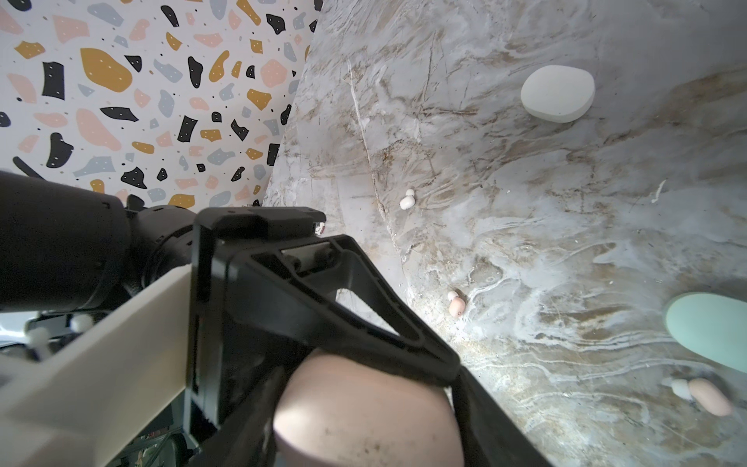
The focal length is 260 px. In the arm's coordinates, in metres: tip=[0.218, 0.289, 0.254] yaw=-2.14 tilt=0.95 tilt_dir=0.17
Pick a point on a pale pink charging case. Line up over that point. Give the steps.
Pale pink charging case: pixel (364, 413)
Where the gripper would land: (365, 380)
Error right in the image ≈ 0.012 m
Error up in the image ≈ -0.003 m
Image right, in the arm's axes = (cos(yaw), sin(yaw)) = (cos(-2.14), sin(-2.14)) = (-0.539, -0.842)
Image up, in the arm's axes = (-sin(yaw), cos(yaw)) = (0.842, -0.539)
Move = error right × image right + error up × image up = 0.012 × (-0.539, -0.842) + (-0.003) × (0.842, -0.539) = (-0.009, -0.008) m
Target = tip + move = (0.218, 0.289) + (-0.009, -0.008) = (0.209, 0.281) m
Length of the move = √((-0.009)² + (-0.008)²) = 0.012 m
Lined up already (within 0.02 m)? 0.012 < 0.02, so yes
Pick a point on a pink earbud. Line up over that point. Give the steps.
Pink earbud: pixel (456, 304)
Where the gripper would land: (365, 380)
Error right in the image ≈ -0.065 m, after correcting for the viewing angle (in raw pixels, the point is right of the landing spot)
Error up in the image ≈ 0.008 m
Image right, in the arm's axes = (cos(yaw), sin(yaw)) = (cos(-2.14), sin(-2.14)) = (-0.539, -0.842)
Image up, in the arm's axes = (-sin(yaw), cos(yaw)) = (0.842, -0.539)
Move = error right × image right + error up × image up = -0.065 × (-0.539, -0.842) + 0.008 × (0.842, -0.539) = (0.042, 0.050) m
Target = tip + move = (0.218, 0.289) + (0.042, 0.050) = (0.260, 0.339) m
Length of the move = √(0.042² + 0.050²) = 0.065 m
Lined up already (within 0.02 m)? 0.065 ≥ 0.02, so no
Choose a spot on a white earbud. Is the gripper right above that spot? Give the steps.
White earbud: pixel (407, 201)
Where the gripper would land: (365, 380)
Error right in the image ≈ -0.121 m, after correcting for the viewing angle (in raw pixels, the point is right of the landing spot)
Error up in the image ≈ 0.134 m
Image right, in the arm's axes = (cos(yaw), sin(yaw)) = (cos(-2.14), sin(-2.14)) = (-0.539, -0.842)
Image up, in the arm's axes = (-sin(yaw), cos(yaw)) = (0.842, -0.539)
Move = error right × image right + error up × image up = -0.121 × (-0.539, -0.842) + 0.134 × (0.842, -0.539) = (0.178, 0.030) m
Target = tip + move = (0.218, 0.289) + (0.178, 0.030) = (0.396, 0.319) m
Length of the move = √(0.178² + 0.030²) = 0.181 m
Lined up (within 0.02 m)? 0.181 ≥ 0.02, so no
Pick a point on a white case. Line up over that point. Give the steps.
White case: pixel (557, 92)
Where the gripper would land: (365, 380)
Error right in the image ≈ 0.054 m
Error up in the image ≈ 0.195 m
Image right, in the arm's axes = (cos(yaw), sin(yaw)) = (cos(-2.14), sin(-2.14)) = (-0.539, -0.842)
Image up, in the arm's axes = (-sin(yaw), cos(yaw)) = (0.842, -0.539)
Move = error right × image right + error up × image up = 0.054 × (-0.539, -0.842) + 0.195 × (0.842, -0.539) = (0.135, -0.151) m
Target = tip + move = (0.218, 0.289) + (0.135, -0.151) = (0.353, 0.138) m
Length of the move = √(0.135² + (-0.151)²) = 0.203 m
Lined up already (within 0.02 m)? 0.203 ≥ 0.02, so no
